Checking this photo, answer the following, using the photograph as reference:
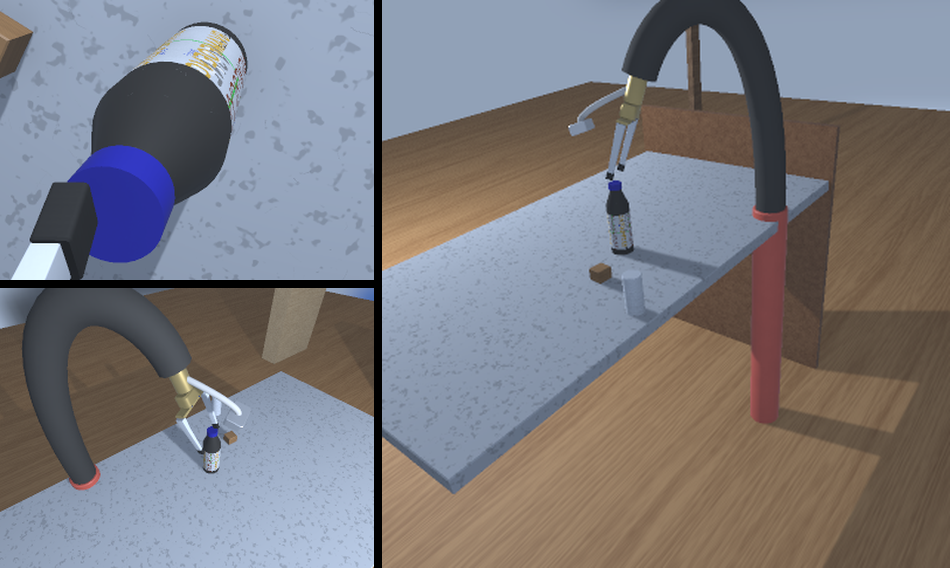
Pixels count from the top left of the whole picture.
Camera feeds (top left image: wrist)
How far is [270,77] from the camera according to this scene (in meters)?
0.27

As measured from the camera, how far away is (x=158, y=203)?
0.12 m

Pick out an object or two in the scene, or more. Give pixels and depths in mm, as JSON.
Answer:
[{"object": "bottle", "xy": [161, 136], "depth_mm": 140}]

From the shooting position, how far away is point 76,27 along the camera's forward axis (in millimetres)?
281

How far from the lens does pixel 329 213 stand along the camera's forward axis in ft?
0.98

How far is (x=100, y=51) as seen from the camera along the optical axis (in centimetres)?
28.4

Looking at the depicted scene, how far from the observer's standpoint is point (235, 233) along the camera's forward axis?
321mm
